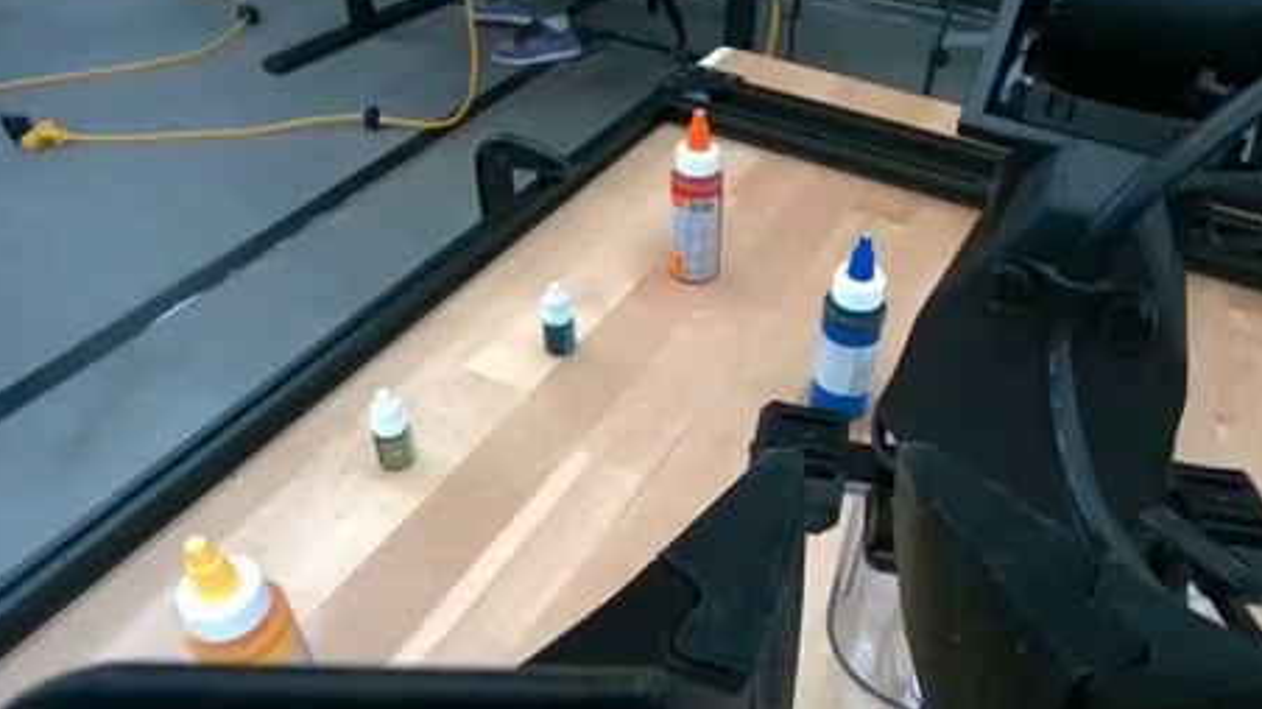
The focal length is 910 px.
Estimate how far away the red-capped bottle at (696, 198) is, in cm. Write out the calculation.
Physical size ~ 12.0 cm
Edges: (696, 110), (696, 283)
Size in the image = 283 - 110 = 173 px
Distance = focal length * physical size / size in the image = 910 * 12.0 / 173 = 63.1 cm
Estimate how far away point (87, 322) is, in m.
1.786
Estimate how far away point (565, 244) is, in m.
0.669
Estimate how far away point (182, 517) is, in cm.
45.2
